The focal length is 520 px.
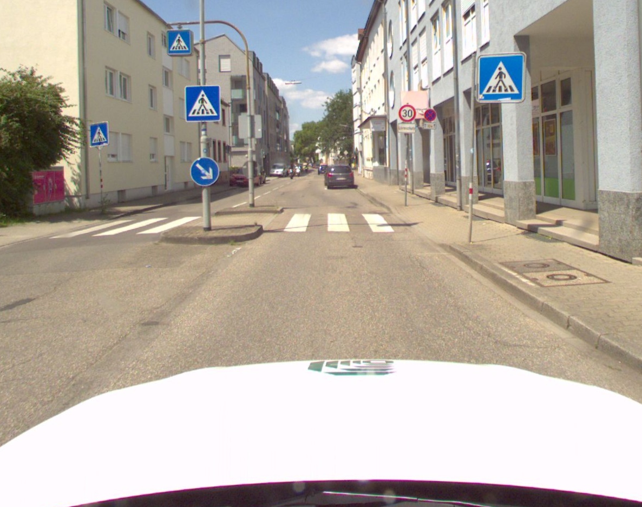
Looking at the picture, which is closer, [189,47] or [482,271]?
[482,271]

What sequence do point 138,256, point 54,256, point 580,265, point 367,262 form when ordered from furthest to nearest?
point 54,256
point 138,256
point 367,262
point 580,265

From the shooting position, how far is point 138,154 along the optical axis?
25.6 meters

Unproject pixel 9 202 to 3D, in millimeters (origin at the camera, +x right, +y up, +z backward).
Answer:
(-9392, 1596, -16238)

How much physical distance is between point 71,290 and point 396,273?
422 cm

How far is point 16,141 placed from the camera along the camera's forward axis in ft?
50.5

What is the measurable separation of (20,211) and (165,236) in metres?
8.92

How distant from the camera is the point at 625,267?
6570 mm

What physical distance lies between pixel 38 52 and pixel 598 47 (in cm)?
1955

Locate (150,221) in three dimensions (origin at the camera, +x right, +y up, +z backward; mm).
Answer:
(-4854, 950, -15301)

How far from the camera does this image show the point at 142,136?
26038 millimetres

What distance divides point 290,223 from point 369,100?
30.4 meters

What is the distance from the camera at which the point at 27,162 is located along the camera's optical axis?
16178 mm

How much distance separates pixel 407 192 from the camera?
24.0 meters

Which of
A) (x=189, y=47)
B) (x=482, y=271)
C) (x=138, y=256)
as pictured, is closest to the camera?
(x=482, y=271)

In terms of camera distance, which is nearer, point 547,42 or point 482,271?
point 482,271

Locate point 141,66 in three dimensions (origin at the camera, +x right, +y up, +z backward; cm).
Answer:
(-907, 931, -2574)

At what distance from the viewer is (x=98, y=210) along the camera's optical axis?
1811cm

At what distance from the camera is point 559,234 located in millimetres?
8637

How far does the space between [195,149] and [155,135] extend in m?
8.25

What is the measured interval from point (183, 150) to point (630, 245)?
30734mm

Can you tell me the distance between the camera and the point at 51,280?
7.64m
